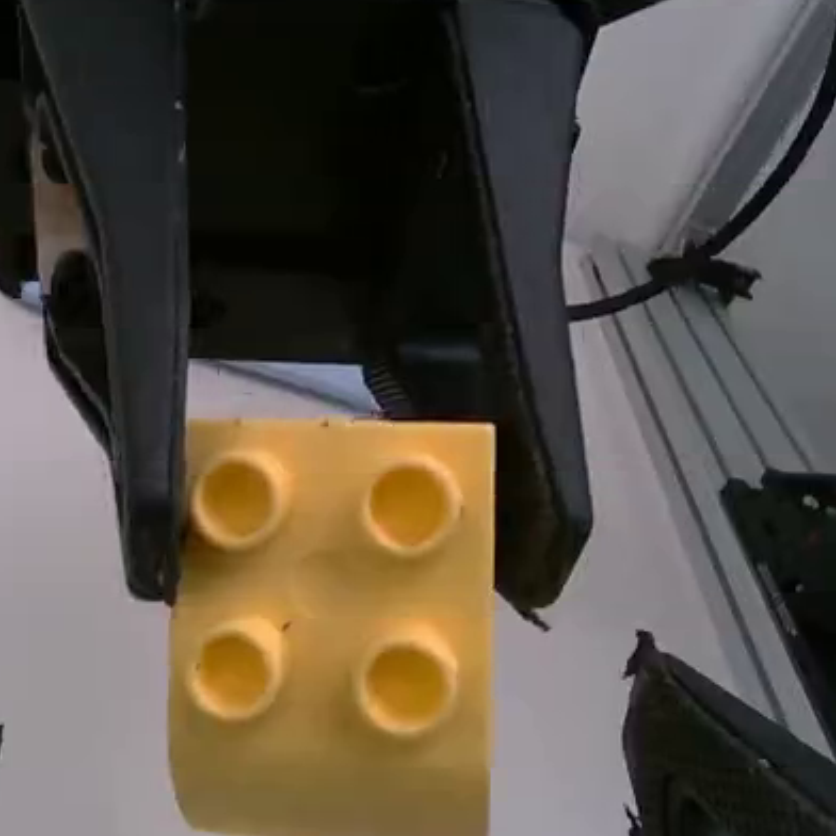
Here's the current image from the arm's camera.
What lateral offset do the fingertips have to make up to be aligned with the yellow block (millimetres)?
Right by 2 millimetres.
